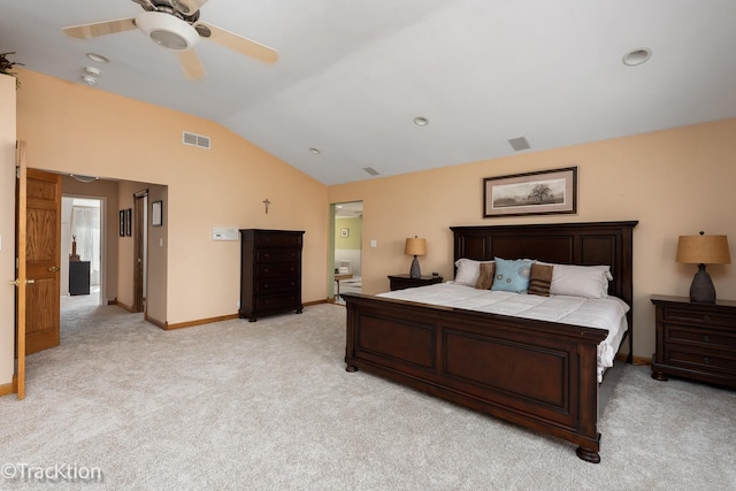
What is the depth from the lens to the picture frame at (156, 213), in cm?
505.1
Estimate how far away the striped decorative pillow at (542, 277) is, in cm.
363.8
